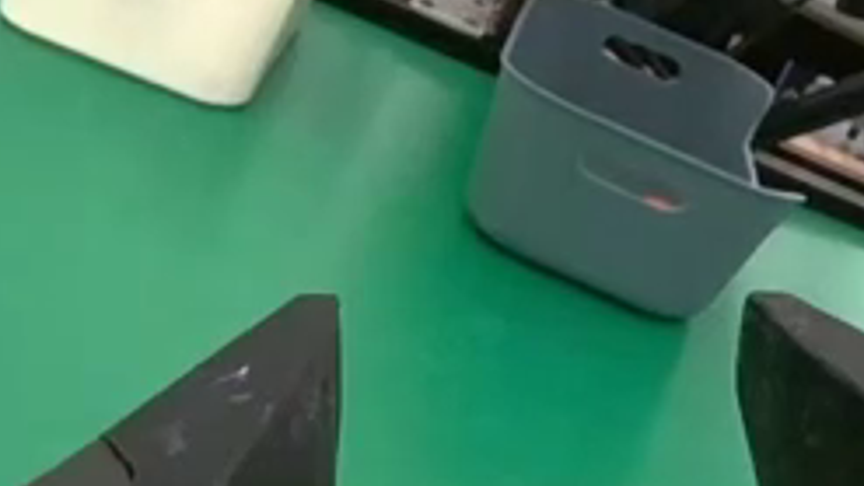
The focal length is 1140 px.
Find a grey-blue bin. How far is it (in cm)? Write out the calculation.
Position in the image: (617, 194)
Endpoints: (494, 100), (773, 222)
Size in pixels = √((773 - 494)² + (222 - 100)²) = 305 px
Physical size ≈ 13.0 cm
Distance = focal length · physical size / size in pixels = 1140 · 13.0 / 305 = 48.6 cm
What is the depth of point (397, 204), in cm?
51.9
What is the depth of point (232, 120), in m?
0.53
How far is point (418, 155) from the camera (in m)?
0.57
